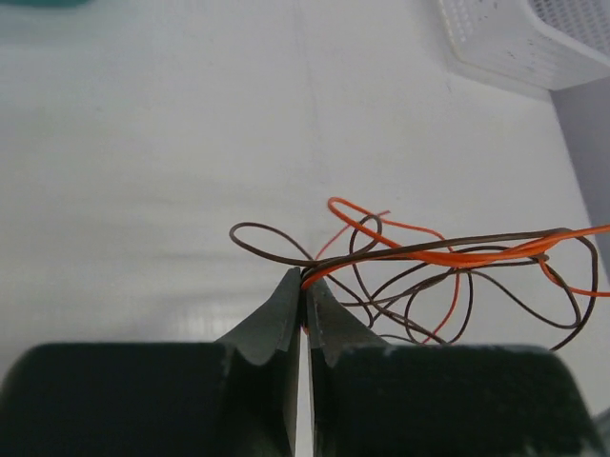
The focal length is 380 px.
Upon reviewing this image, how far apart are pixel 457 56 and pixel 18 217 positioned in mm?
505

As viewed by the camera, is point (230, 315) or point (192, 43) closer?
point (230, 315)

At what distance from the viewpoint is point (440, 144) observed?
16.52 inches

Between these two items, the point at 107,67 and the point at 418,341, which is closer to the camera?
the point at 107,67

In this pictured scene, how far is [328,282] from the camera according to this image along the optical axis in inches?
11.44

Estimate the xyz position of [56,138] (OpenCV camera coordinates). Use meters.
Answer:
(-0.146, -0.056, 0.216)

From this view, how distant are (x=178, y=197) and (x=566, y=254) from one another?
514mm

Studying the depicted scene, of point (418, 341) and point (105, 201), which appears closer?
point (105, 201)

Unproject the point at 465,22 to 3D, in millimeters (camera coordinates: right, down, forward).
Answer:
(196, -262, 457)

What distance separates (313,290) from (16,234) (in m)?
0.17

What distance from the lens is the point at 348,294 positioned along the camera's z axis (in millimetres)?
297

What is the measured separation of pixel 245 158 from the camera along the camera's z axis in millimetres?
280

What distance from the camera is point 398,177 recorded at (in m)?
0.37

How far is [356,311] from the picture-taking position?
0.970 feet

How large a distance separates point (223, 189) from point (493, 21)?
0.38 m

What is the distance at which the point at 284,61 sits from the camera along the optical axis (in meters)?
0.33

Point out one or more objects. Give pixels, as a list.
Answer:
- cables (448,258)

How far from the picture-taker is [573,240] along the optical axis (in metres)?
0.53
